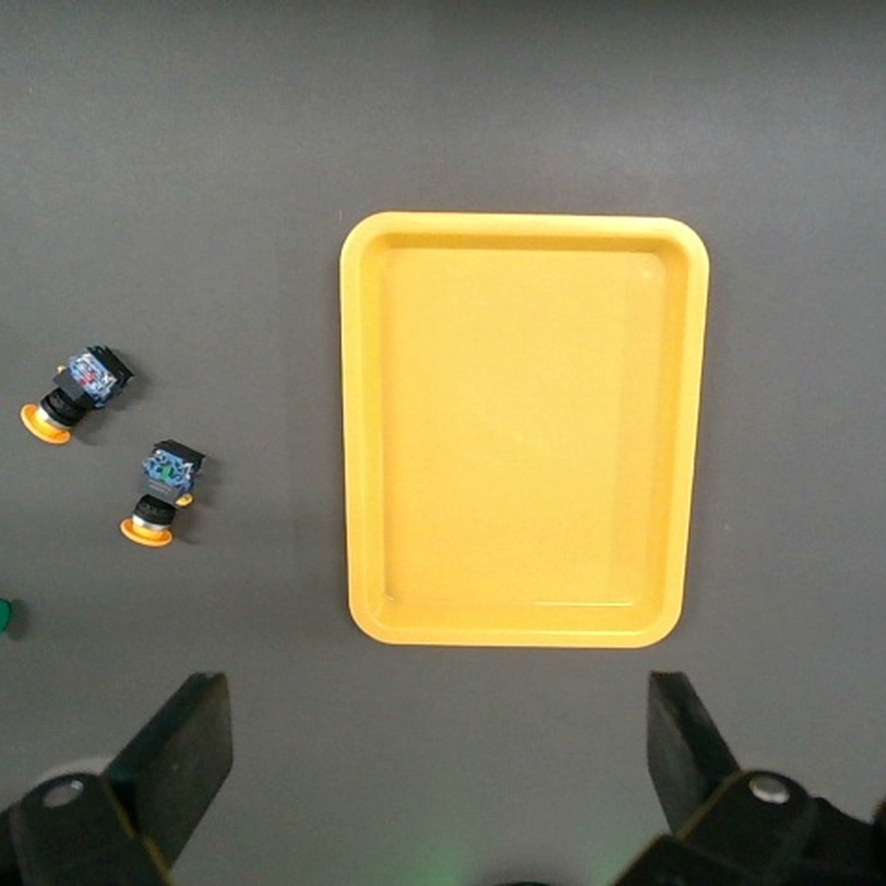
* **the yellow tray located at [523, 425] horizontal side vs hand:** right
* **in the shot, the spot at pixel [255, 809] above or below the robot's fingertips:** below
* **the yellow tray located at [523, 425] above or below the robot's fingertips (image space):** above
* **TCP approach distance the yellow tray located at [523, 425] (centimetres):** 40
